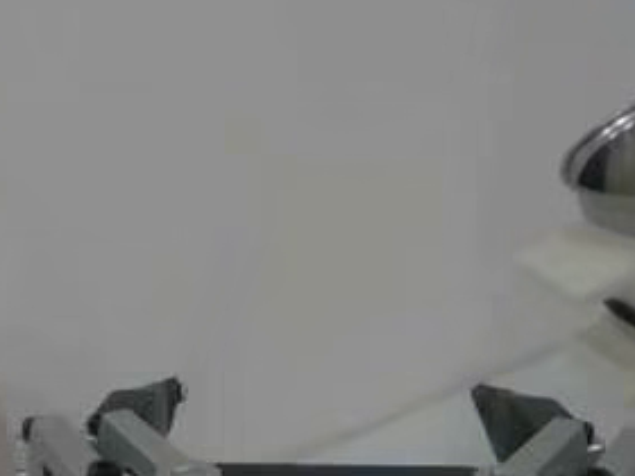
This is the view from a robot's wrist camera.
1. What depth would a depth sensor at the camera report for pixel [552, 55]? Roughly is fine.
Around 63 centimetres.
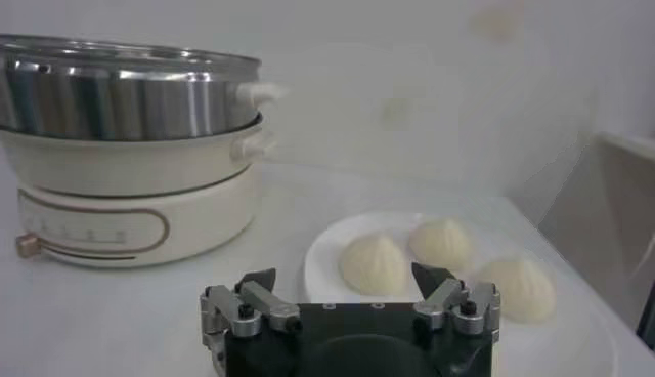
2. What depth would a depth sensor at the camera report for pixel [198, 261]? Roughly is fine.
Around 40 centimetres.
